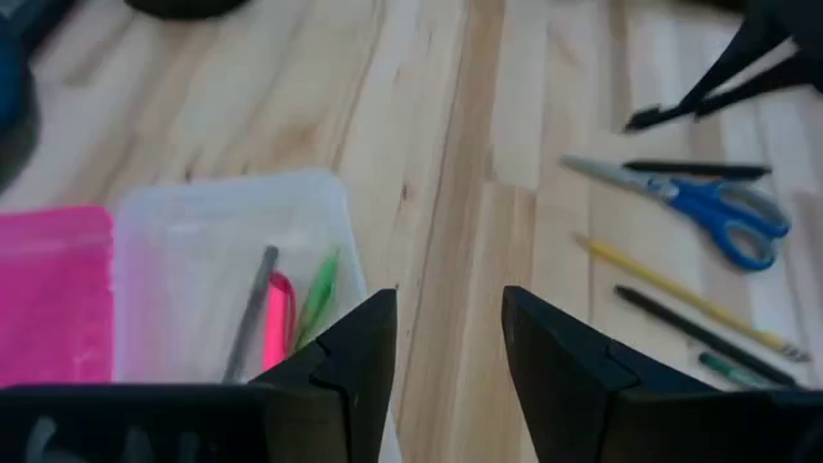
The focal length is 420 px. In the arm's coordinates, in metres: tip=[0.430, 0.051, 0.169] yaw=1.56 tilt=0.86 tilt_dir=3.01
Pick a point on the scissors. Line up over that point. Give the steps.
Scissors: at (701, 207)
Where the gripper would land: (392, 396)
Error right in the picture ≈ 0.248 m
Error up in the picture ≈ 0.149 m
Picture right, in the arm's axes = (cos(yaw), sin(yaw)) = (cos(1.56), sin(1.56)) = (0.011, 1.000)
Picture up, in the arm's axes = (-sin(yaw), cos(yaw)) = (-1.000, 0.011)
Move = error right · picture right + error up · picture up = 0.248 · (0.011, 1.000) + 0.149 · (-1.000, 0.011) = (-0.146, 0.250) m
Target = tip + move = (0.430, 0.051) + (-0.146, 0.250) = (0.284, 0.301) m
Length of the move = √((-0.146)² + 0.250²) = 0.290 m
Lined up already (within 0.02 m)? 0.290 ≥ 0.02, so no
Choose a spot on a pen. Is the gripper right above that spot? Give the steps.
Pen: at (695, 103)
Where the gripper would land: (392, 396)
Error right in the picture ≈ 0.197 m
Error up in the picture ≈ 0.183 m
Picture right, in the arm's axes = (cos(yaw), sin(yaw)) = (cos(1.56), sin(1.56)) = (0.011, 1.000)
Picture up, in the arm's axes = (-sin(yaw), cos(yaw)) = (-1.000, 0.011)
Move = error right · picture right + error up · picture up = 0.197 · (0.011, 1.000) + 0.183 · (-1.000, 0.011) = (-0.181, 0.199) m
Target = tip + move = (0.430, 0.051) + (-0.181, 0.199) = (0.249, 0.250) m
Length of the move = √((-0.181)² + 0.199²) = 0.269 m
Lined up (within 0.02 m)? 0.269 ≥ 0.02, so no
